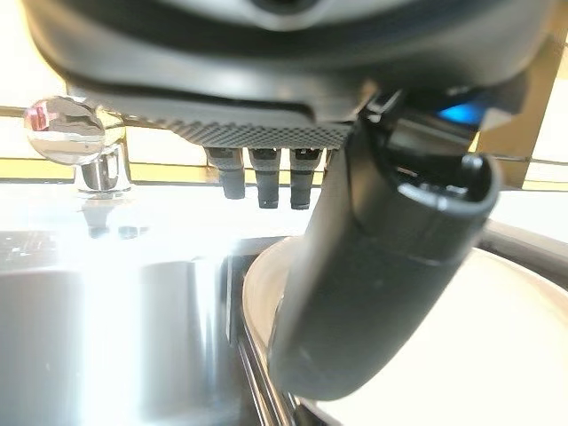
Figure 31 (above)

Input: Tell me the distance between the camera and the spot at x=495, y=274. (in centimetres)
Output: 20.4 cm
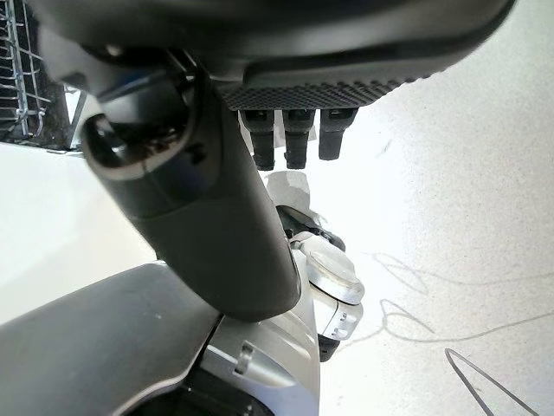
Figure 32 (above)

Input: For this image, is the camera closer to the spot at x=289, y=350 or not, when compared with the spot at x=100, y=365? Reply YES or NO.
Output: NO
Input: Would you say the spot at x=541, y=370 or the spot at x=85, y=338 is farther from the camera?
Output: the spot at x=541, y=370
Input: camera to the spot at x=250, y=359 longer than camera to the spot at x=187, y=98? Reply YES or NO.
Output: YES
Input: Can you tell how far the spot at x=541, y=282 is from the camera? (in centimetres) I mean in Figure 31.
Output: 19.8 cm
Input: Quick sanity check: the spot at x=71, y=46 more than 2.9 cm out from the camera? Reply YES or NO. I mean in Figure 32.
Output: YES
